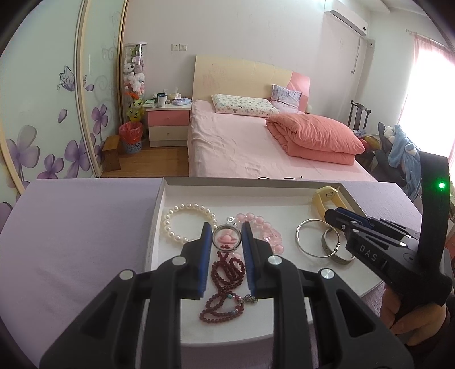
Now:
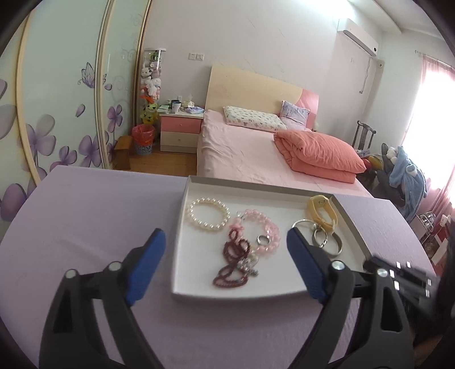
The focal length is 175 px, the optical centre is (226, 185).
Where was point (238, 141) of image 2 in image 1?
[229, 129]
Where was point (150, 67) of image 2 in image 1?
[132, 63]
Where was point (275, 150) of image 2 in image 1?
[269, 135]
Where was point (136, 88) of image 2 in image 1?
[119, 86]
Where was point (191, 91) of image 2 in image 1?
[177, 82]
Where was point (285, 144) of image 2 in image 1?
[278, 128]
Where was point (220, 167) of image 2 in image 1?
[211, 158]
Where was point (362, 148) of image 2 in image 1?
[357, 128]
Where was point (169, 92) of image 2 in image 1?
[154, 86]
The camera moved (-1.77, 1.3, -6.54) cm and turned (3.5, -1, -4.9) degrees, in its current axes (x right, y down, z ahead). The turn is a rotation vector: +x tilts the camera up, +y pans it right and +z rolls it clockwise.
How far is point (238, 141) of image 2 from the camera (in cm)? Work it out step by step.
In image 1: (229, 129)
Lens distortion: small
With the camera's turn undone = (229, 129) rotated by (-3.5, 1, 4.9) degrees = (236, 141)
Parallax in x = 236 - 238 = -2 px, too small to triangulate
Depth ≈ 136.1 cm
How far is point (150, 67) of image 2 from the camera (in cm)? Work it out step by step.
In image 1: (132, 63)
Lens distortion: too large to triangulate
Depth ≈ 140.1 cm
